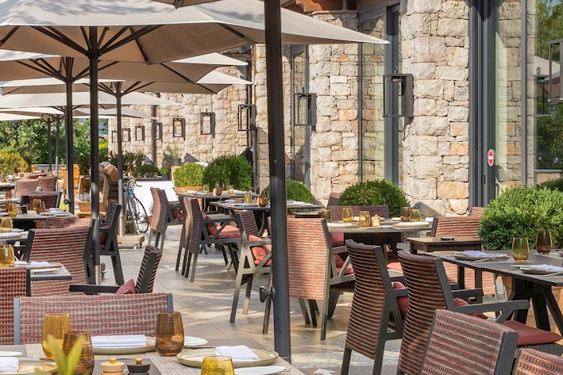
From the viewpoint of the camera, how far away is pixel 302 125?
55.6 ft

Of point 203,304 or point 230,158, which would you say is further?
point 230,158

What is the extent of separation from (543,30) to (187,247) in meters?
4.16

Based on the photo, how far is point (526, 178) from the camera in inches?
410

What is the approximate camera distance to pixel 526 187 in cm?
712

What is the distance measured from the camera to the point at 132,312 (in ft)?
12.8

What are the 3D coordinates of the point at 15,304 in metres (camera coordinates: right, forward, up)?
(-0.96, 3.78, -0.42)

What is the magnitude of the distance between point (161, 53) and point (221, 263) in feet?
15.4

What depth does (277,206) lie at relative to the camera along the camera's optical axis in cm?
394

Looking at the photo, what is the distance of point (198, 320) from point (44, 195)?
7.50 meters

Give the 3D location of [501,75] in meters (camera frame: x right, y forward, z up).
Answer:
(2.28, 11.05, 1.16)

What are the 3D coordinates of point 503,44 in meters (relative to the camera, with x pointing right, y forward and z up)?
(2.30, 11.04, 1.49)

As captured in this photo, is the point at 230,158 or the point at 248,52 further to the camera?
the point at 248,52

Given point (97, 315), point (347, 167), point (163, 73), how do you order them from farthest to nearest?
point (347, 167) → point (163, 73) → point (97, 315)

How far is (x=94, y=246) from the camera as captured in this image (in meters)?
7.33

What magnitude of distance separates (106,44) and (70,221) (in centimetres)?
212

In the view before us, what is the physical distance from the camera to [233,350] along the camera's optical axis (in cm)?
341

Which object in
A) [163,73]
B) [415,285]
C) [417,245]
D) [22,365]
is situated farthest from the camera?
[163,73]

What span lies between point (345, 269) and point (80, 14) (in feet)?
9.59

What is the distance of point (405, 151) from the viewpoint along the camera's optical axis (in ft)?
40.2

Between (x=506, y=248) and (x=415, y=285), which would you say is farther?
(x=506, y=248)

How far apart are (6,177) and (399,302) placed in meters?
15.8

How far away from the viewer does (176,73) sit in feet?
35.4
